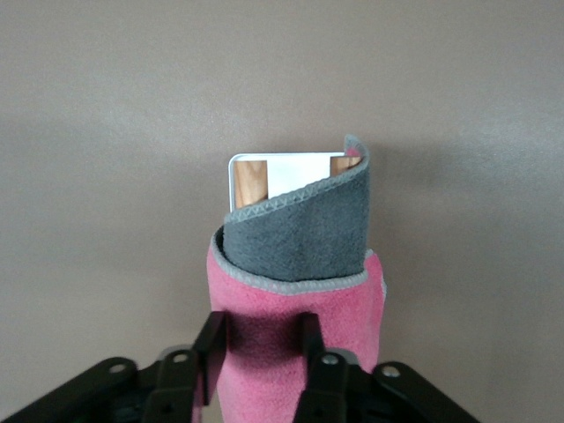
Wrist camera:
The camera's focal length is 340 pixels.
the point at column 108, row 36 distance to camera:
256 mm
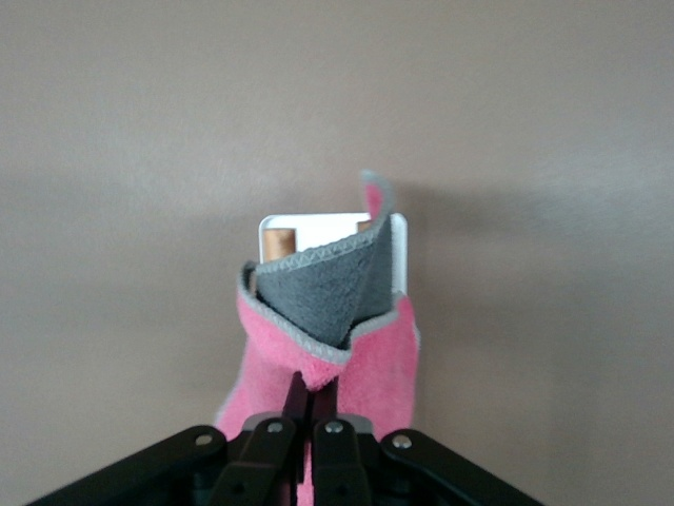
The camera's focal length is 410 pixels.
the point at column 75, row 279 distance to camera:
315 mm
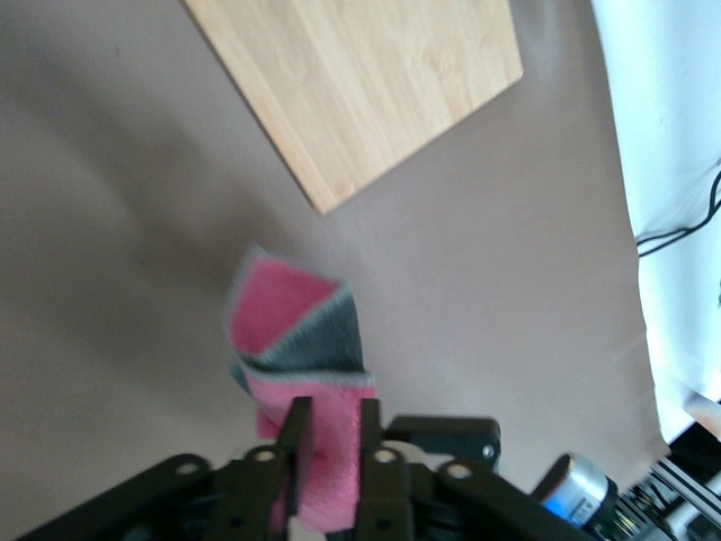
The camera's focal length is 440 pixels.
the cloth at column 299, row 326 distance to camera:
163 mm
